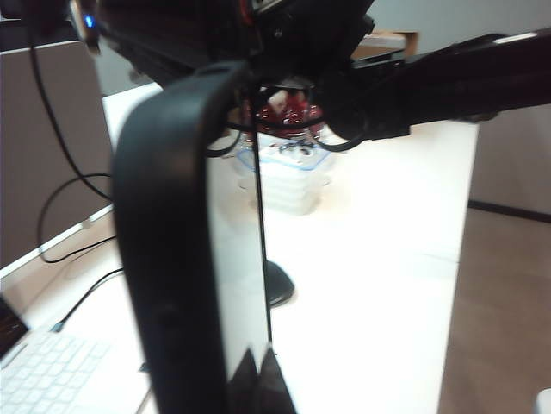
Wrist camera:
[request] Give me the range from the camera to the counter at (387, 260).
A) 71 mm
B) 720 mm
C) 154 mm
D) 333 mm
[reply] B) 720 mm
[request] What's the distance between the surface at (527, 180) and the counter at (387, 260)?
A) 1840 mm
B) 3955 mm
[reply] A) 1840 mm
[request] Ranking the surface at (131, 387) and the surface at (304, 151) by distance from the camera, which comes out farther?
A) the surface at (304, 151)
B) the surface at (131, 387)
[reply] A) the surface at (304, 151)
[request] Judging from the image, how far is the surface at (503, 49) from the surface at (304, 151)?
A) 562 mm
B) 166 mm
C) 305 mm
D) 1033 mm
[reply] A) 562 mm
[request] Could you estimate how far the surface at (281, 211) is from the camera?
A) 120 mm
B) 446 mm
C) 232 mm
D) 860 mm
[reply] D) 860 mm
[request] Report the depth value at the surface at (505, 109).
A) 292 mm
B) 420 mm
[reply] A) 292 mm
[request] Let me know the depth of the surface at (492, 191).
A) 1177 mm
B) 2256 mm
C) 4322 mm
[reply] B) 2256 mm
